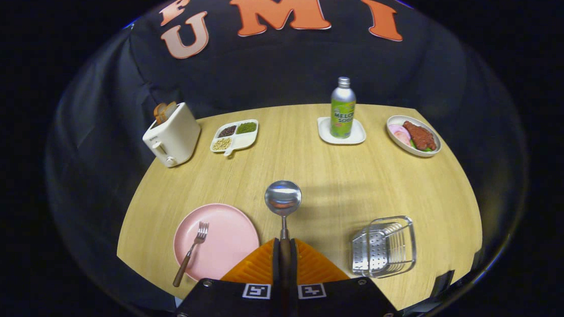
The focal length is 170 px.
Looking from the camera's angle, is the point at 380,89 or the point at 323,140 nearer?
the point at 323,140

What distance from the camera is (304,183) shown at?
0.358 m

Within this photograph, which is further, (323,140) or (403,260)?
(323,140)

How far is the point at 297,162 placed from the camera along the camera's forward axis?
409 mm

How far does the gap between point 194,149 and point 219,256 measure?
1.405ft

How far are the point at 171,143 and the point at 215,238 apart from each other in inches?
13.43

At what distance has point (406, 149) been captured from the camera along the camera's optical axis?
1.184ft

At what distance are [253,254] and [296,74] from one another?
691mm

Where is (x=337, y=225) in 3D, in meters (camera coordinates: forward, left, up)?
(0.271, -0.104, -0.141)

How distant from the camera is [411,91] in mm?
517

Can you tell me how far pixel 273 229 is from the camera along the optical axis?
0.948 feet

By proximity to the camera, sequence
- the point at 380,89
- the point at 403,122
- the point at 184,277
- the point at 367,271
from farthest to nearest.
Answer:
the point at 380,89 → the point at 403,122 → the point at 184,277 → the point at 367,271

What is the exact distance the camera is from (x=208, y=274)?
219 mm

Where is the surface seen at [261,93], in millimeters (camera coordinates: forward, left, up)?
(694, 95, 339)

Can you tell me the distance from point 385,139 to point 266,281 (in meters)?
0.494

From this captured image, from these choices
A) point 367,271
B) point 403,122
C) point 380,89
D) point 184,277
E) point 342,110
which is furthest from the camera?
point 380,89

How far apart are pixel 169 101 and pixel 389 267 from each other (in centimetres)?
119.6

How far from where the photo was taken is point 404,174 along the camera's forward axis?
0.318 meters

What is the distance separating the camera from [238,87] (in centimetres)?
67.5

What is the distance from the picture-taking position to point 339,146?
42.9 cm

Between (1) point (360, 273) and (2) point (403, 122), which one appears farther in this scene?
(2) point (403, 122)

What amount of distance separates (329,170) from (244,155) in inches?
9.32

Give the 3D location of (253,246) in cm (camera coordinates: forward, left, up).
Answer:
(25.7, 5.3, -18.0)
